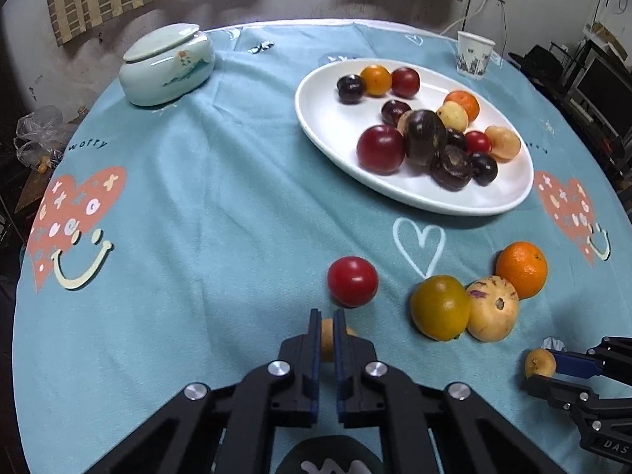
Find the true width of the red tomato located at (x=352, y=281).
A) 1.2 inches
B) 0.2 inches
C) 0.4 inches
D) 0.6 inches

A)

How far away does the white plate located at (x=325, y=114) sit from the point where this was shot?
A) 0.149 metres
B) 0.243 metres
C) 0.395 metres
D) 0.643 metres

B)

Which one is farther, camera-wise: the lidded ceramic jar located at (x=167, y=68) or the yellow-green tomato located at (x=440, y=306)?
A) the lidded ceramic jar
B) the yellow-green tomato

A)

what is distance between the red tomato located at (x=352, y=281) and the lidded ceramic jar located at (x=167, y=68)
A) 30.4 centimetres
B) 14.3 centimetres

A)

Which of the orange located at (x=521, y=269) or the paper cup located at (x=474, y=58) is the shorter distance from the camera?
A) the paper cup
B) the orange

B)

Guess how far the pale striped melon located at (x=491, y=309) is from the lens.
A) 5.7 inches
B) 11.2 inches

A)

